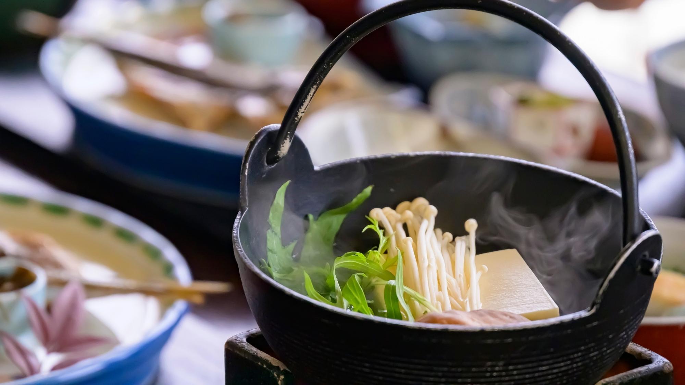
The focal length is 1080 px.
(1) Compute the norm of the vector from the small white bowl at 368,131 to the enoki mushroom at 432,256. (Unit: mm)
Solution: 263 mm
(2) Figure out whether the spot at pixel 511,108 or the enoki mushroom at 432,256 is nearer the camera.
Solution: The enoki mushroom at 432,256
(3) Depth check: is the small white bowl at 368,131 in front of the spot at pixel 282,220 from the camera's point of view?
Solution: No
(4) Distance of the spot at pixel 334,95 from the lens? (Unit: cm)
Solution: 71.5 cm
